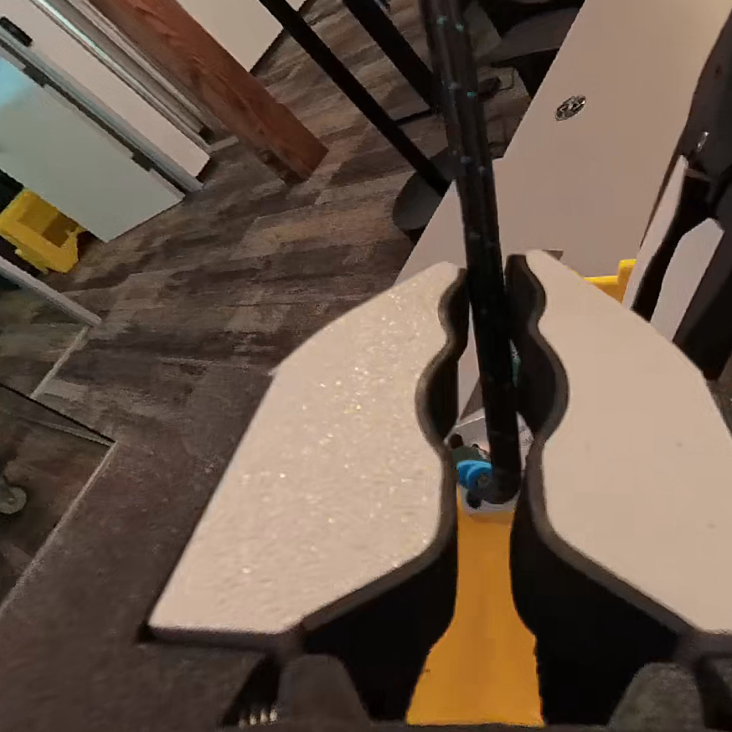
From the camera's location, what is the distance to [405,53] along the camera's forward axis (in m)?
2.36

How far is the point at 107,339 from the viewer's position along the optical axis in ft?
11.89

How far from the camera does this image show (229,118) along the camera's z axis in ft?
9.52

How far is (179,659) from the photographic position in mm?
68

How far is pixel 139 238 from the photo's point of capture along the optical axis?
442.5cm

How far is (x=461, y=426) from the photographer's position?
347 mm

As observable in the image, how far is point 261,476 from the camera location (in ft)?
0.28

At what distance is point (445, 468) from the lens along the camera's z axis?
82 millimetres
